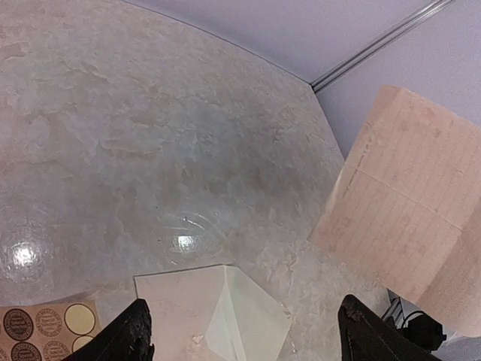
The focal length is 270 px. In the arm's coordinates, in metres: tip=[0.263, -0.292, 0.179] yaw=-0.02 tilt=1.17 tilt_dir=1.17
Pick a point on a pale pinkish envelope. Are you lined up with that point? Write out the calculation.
Pale pinkish envelope: pixel (213, 315)
Where the gripper would land if lowered vertically: (119, 316)
Error right in the picture ≈ 0.104 m
Error up in the picture ≈ 0.012 m
Picture right, in the arm's axes = (cos(yaw), sin(yaw)) = (cos(-0.02), sin(-0.02)) = (1.000, -0.020)
Picture up, in the arm's axes = (-sin(yaw), cos(yaw)) = (0.020, 1.000)
Move = error right × picture right + error up × picture up = 0.104 × (1.000, -0.020) + 0.012 × (0.020, 1.000) = (0.104, 0.010) m
Target = tip + move = (0.263, -0.292) + (0.104, 0.010) = (0.367, -0.282) m
Length of the move = √(0.104² + 0.010²) = 0.104 m
Lined up (within 0.02 m)? 0.104 ≥ 0.02, so no
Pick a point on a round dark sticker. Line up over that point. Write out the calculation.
Round dark sticker: pixel (47, 319)
Where the gripper would land if lowered vertically: (119, 316)
Error right in the picture ≈ -0.066 m
Error up in the picture ≈ -0.016 m
Picture right, in the arm's axes = (cos(yaw), sin(yaw)) = (cos(-0.02), sin(-0.02)) = (1.000, -0.020)
Picture up, in the arm's axes = (-sin(yaw), cos(yaw)) = (0.020, 1.000)
Move = error right × picture right + error up × picture up = -0.066 × (1.000, -0.020) + (-0.016) × (0.020, 1.000) = (-0.066, -0.015) m
Target = tip + move = (0.263, -0.292) + (-0.066, -0.015) = (0.197, -0.307) m
Length of the move = √((-0.066)² + (-0.015)²) = 0.068 m
Lined up before the move (within 0.02 m)? 0.068 ≥ 0.02, so no
